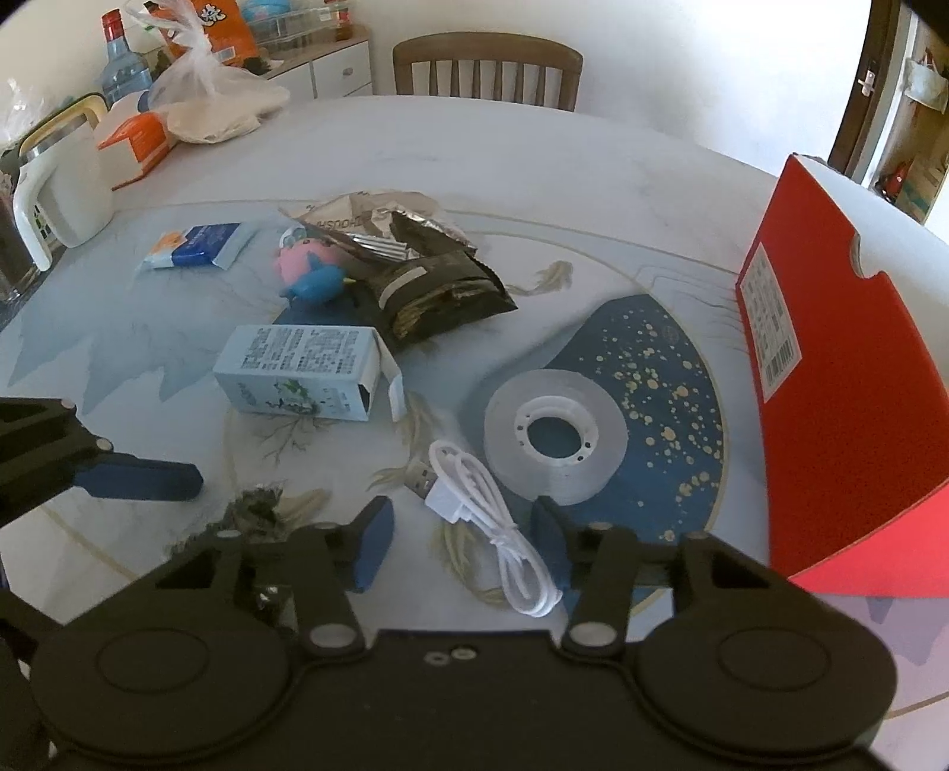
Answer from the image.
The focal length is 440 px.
Centring the white cardboard box at [274, 370] horizontally in the photo means moving it to the right.
The tape roll, as compared with the red box at [841, 287], is found further to the left in the image.
